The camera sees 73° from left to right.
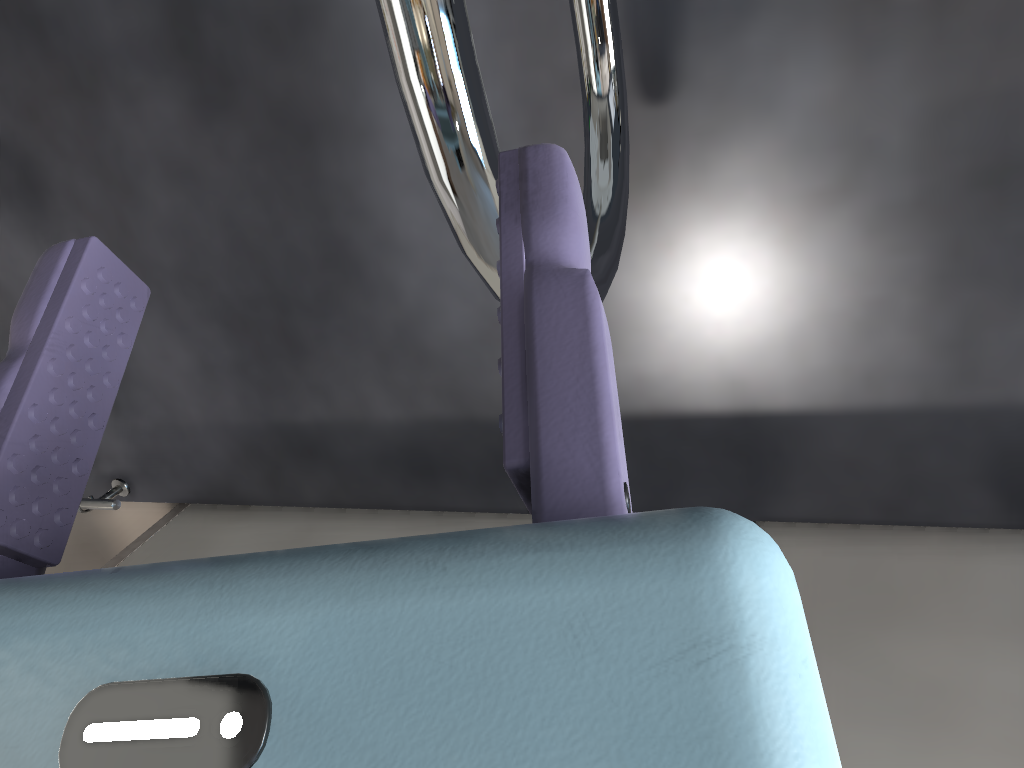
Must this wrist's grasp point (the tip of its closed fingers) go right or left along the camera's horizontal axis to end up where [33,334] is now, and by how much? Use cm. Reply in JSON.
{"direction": "left", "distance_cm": 7.6}

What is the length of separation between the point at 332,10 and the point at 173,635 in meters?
0.512

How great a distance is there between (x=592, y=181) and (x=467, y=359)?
0.843 ft

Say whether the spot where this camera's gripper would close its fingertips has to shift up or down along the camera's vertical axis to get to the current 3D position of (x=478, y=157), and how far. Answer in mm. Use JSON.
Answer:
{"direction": "up", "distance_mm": 30}

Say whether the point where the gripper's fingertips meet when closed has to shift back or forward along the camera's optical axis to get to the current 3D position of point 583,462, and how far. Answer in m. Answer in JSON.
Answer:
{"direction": "back", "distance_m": 0.039}

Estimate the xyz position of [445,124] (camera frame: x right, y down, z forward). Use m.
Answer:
(-0.018, -0.069, 0.184)

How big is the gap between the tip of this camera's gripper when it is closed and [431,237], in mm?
430

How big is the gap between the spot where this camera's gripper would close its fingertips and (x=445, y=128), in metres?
0.080

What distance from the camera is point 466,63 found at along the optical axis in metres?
0.180

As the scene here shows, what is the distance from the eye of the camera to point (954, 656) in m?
0.407

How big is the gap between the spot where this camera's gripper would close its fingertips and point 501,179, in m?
0.011

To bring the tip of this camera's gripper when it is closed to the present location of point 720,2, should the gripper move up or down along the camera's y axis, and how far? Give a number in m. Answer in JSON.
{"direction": "up", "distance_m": 0.191}

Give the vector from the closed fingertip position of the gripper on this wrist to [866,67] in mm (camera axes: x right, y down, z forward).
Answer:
(205, -149, 280)

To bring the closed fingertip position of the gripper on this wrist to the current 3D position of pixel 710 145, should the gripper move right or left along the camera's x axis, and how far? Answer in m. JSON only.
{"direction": "right", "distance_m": 0.128}

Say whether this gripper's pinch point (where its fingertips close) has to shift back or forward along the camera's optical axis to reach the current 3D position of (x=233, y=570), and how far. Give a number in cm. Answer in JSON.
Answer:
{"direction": "back", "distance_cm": 5.0}

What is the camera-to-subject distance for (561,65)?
1.465 ft

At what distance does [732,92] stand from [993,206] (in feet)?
0.547

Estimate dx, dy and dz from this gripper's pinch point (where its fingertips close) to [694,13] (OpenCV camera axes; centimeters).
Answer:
(11.0, -18.8, 29.5)

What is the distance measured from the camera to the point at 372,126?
1.663ft

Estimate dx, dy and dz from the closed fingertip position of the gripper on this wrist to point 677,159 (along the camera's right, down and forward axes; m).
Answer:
(0.109, -0.114, 0.335)
